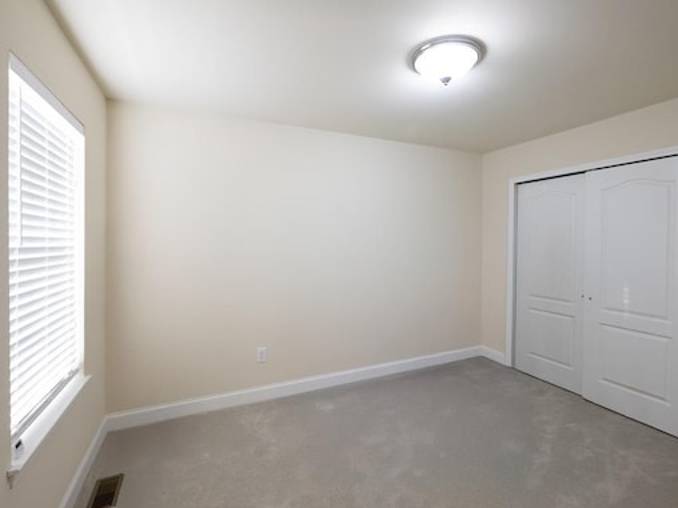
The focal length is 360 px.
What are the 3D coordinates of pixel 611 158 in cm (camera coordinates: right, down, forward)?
(229, -80, 285)

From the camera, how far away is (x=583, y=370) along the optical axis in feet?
10.1

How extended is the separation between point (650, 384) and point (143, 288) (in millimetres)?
3977

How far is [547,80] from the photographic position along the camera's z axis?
224cm

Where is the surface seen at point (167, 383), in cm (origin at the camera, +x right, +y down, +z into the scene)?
(-135, 103, 293)

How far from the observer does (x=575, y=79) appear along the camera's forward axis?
7.26ft

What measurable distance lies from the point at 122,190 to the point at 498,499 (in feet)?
10.6

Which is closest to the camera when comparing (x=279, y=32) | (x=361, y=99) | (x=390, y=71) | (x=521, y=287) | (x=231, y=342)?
(x=279, y=32)

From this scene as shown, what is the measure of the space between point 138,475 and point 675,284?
3.84 metres

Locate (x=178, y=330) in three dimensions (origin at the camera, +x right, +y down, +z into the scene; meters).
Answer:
(-1.28, 0.61, 2.95)

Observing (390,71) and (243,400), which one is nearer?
(390,71)

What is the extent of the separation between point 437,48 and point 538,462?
256 centimetres

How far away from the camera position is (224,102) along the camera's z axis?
275 centimetres

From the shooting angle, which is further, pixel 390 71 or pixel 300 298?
pixel 300 298

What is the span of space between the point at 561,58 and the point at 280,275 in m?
2.57

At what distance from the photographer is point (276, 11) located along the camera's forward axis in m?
1.69

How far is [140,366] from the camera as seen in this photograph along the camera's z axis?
9.37 feet

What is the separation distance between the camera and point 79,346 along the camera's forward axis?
224 centimetres

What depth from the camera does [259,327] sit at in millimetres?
3216

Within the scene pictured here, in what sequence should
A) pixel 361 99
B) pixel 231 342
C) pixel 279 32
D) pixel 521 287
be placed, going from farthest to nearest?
1. pixel 521 287
2. pixel 231 342
3. pixel 361 99
4. pixel 279 32

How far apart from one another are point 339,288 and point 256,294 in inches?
31.4

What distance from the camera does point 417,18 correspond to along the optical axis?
66.1 inches
